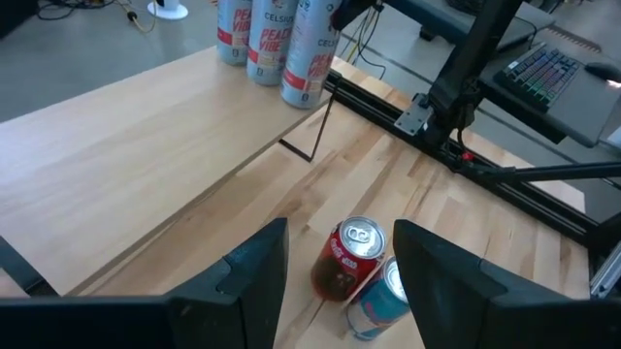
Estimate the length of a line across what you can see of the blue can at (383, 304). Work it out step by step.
Actual size ≈ 4.9 cm
Edges: (364, 287), (400, 319)
Apparent size = √((400 - 364)² + (319 - 287)²) = 48 px
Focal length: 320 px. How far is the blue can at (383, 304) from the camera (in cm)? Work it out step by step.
Distance = focal length × actual size / apparent size = 320 × 4.9 / 48 = 32.7 cm
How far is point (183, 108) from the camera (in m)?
0.38
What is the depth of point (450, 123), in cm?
63.3
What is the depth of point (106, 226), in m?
0.26
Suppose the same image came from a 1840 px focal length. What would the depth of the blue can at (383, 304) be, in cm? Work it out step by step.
Distance = focal length × actual size / apparent size = 1840 × 4.9 / 48 = 187.8 cm
